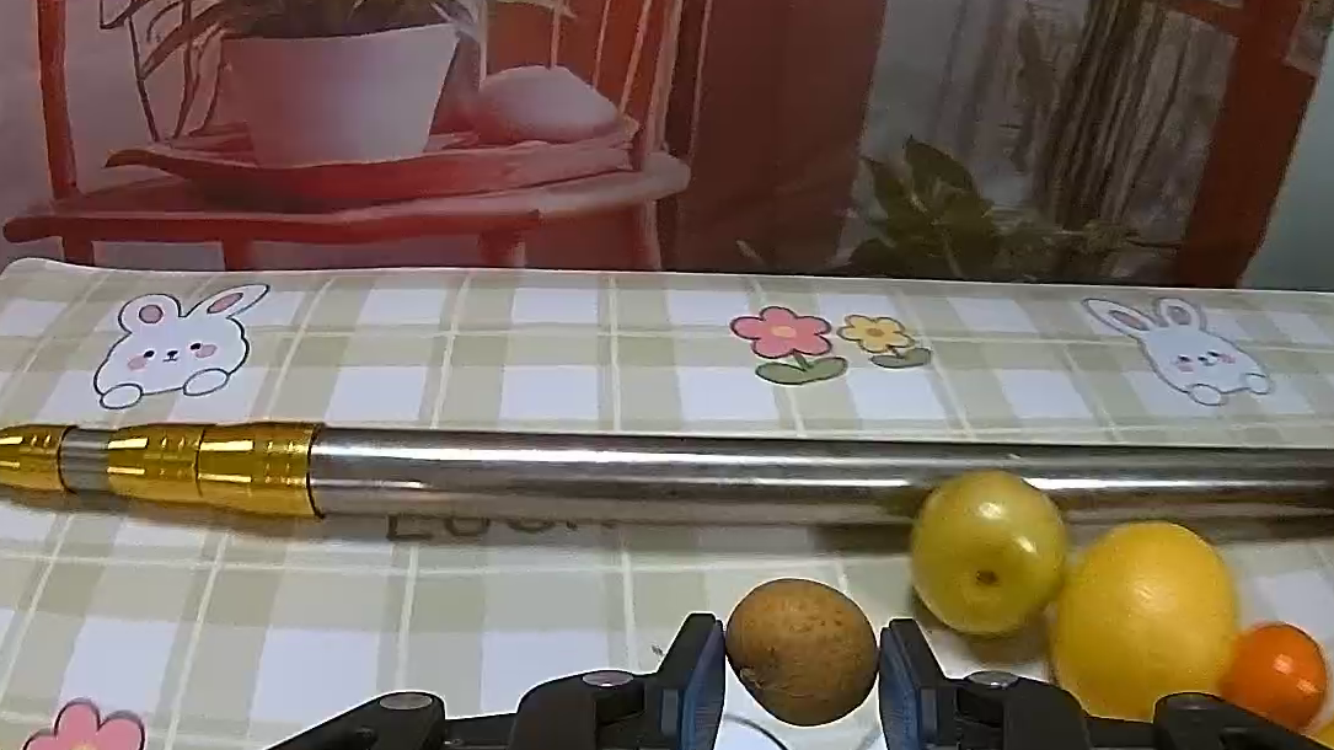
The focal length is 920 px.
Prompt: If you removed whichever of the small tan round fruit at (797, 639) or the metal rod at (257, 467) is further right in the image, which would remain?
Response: The metal rod

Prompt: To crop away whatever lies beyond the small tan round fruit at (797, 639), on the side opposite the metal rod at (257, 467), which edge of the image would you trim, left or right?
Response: Right

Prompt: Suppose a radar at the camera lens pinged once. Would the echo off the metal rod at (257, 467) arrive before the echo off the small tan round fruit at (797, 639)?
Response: No

